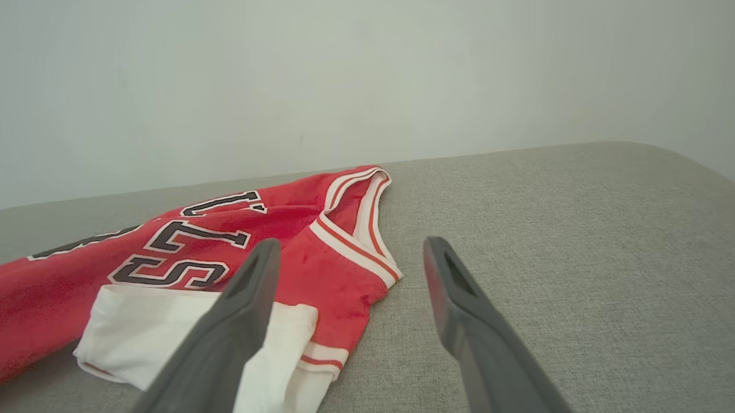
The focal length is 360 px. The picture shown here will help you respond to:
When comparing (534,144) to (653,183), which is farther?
(534,144)

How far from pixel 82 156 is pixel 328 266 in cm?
64.8

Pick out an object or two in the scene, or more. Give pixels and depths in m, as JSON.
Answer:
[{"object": "white sleeve", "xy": [151, 331], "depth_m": 0.209}]

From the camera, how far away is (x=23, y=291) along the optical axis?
0.204 meters

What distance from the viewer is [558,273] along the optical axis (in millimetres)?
243

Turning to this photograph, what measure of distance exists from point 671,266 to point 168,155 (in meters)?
0.706

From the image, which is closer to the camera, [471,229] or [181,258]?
[181,258]

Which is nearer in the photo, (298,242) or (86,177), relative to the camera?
(298,242)

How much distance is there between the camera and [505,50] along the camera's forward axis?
55.9 cm

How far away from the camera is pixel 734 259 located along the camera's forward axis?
0.784ft

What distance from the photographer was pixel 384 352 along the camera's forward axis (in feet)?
0.664

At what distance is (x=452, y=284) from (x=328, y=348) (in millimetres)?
131

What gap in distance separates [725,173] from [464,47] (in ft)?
1.701

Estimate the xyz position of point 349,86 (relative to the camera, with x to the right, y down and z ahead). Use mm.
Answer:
(-28, -190, 587)

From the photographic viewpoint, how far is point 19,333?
0.205 m

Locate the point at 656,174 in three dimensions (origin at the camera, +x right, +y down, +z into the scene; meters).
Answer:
(0.292, -0.032, 0.362)

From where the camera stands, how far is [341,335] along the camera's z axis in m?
0.207

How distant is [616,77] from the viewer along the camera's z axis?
566 mm
